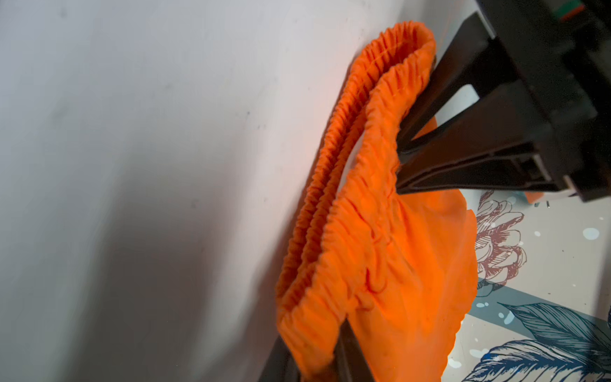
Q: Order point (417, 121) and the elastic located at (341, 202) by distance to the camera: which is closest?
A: The elastic located at (341, 202).
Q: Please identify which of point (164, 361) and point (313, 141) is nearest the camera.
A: Point (164, 361).
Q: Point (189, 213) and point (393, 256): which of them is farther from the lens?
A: Point (393, 256).
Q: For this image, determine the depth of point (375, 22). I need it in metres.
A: 0.129 m.
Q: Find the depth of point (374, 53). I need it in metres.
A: 0.119 m.
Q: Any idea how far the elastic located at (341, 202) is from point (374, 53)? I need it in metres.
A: 0.077 m.
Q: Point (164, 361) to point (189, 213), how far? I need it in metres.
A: 0.048 m.
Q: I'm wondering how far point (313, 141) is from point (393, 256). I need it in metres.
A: 0.075 m.
